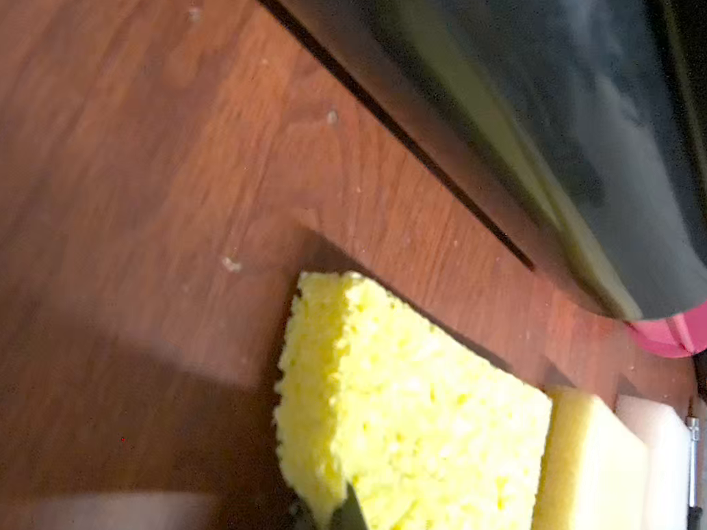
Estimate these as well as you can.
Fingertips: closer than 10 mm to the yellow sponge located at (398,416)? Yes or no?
No.
